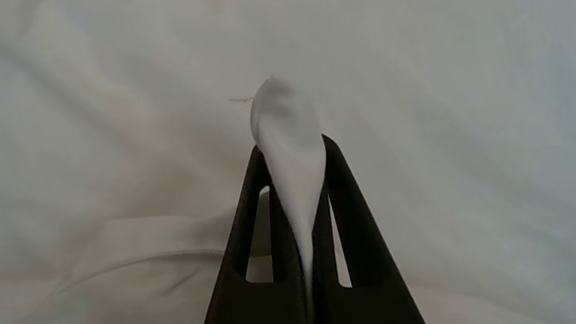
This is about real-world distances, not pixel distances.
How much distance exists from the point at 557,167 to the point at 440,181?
5.1cm

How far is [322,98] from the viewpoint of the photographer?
228 millimetres

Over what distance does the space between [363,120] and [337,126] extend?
0.041ft

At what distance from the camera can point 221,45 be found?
0.791 ft

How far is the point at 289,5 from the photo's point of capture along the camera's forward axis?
0.806ft

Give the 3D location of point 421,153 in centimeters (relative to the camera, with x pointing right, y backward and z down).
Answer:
(6.2, -21.5, -0.4)

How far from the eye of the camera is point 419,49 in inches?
8.95

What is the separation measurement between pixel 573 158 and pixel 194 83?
0.603 feet

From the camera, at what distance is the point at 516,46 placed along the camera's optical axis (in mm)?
220

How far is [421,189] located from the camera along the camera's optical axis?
8.37 inches

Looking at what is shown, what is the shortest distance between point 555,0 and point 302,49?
12.2 centimetres

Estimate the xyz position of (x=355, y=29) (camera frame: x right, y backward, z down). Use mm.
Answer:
(35, -236, -69)

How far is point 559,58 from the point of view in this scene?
0.216 m

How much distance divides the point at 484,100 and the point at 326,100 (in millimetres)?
73

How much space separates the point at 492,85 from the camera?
217 mm

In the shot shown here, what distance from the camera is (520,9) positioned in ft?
0.733

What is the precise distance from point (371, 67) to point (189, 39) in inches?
3.83

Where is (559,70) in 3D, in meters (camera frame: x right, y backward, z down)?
(0.125, -0.215, -0.042)
